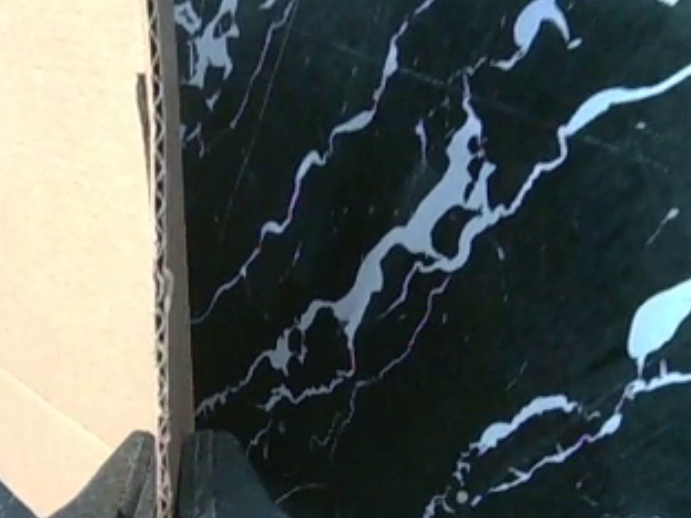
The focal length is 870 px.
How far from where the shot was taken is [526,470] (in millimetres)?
197

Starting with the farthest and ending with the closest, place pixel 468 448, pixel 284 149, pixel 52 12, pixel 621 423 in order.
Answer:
pixel 284 149
pixel 52 12
pixel 468 448
pixel 621 423

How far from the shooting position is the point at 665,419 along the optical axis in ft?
0.58

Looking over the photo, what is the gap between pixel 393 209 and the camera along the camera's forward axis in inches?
8.84

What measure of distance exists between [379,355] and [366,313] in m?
0.01

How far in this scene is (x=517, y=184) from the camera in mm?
202

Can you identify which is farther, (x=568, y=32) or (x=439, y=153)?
(x=439, y=153)

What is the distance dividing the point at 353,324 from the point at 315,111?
59 millimetres

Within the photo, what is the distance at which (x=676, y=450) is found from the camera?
6.91 inches

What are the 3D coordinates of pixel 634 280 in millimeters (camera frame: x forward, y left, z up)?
(183, -57, -5)

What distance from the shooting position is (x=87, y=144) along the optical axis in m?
0.23

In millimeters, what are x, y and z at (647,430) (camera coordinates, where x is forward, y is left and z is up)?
(180, -59, -34)

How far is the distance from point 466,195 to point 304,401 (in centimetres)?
7.4

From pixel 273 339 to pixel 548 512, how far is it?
94 mm

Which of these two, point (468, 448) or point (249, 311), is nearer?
point (468, 448)

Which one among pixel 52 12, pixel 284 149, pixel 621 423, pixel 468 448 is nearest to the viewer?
pixel 621 423

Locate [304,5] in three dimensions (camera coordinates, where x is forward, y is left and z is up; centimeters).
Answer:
(24.8, 1.2, 6.9)

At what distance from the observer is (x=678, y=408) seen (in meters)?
0.18

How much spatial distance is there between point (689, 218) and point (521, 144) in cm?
4.0

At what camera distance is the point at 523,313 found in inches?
7.84

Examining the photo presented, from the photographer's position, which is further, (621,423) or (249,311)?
(249,311)

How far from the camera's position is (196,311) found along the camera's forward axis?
276mm
